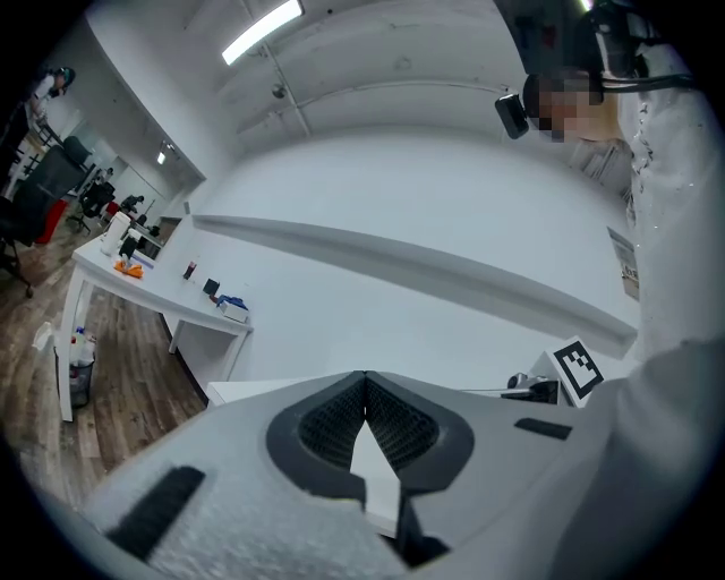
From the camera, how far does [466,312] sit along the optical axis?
0.775 meters

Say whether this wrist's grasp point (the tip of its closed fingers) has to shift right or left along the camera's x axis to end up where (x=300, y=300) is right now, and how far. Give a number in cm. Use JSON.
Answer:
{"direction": "left", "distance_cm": 39.1}

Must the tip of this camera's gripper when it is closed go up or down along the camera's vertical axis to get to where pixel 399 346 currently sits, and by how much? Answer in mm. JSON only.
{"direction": "down", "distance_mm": 225}

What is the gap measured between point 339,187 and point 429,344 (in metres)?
1.172

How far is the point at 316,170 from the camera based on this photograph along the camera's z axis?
133.9 cm

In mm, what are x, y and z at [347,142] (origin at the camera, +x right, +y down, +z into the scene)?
(-177, -1574, 1511)

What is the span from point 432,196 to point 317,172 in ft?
3.343

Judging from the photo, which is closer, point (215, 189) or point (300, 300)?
point (300, 300)

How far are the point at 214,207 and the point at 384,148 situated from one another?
217.8 cm

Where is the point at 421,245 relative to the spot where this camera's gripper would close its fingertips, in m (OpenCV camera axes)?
(0.272, -0.258, 0.674)

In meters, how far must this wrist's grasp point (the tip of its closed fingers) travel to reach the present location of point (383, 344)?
0.733

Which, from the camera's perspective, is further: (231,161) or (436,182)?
(231,161)

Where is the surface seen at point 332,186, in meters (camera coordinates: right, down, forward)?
(-0.232, -0.760, 1.157)

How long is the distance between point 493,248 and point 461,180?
57.5cm

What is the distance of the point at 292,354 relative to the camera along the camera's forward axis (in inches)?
34.59

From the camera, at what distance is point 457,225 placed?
2.597 ft

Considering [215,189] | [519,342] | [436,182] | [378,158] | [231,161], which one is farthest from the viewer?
[231,161]

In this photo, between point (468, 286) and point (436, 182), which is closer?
point (468, 286)

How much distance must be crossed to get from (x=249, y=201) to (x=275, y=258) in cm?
83.4

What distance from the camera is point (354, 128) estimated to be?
1695mm

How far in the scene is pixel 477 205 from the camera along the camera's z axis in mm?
824

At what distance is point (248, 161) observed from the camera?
218.5cm

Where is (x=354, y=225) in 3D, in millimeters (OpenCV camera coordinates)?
(-54, -348, 926)

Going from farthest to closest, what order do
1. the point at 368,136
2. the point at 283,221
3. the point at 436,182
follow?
the point at 368,136 → the point at 283,221 → the point at 436,182

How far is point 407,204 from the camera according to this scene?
0.920 metres

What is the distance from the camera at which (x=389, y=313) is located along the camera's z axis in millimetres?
861

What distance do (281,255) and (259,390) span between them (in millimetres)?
1049
